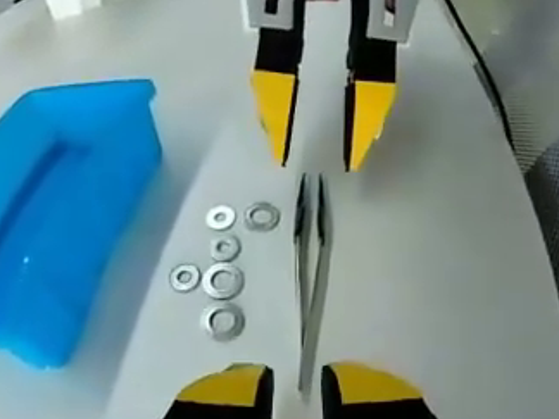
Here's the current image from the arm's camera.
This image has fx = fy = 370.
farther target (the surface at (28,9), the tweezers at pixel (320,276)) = surface at (28,9)
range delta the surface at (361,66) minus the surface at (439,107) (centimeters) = -9.5
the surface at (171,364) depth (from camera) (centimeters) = 14.3
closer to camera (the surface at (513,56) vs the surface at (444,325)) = surface at (444,325)
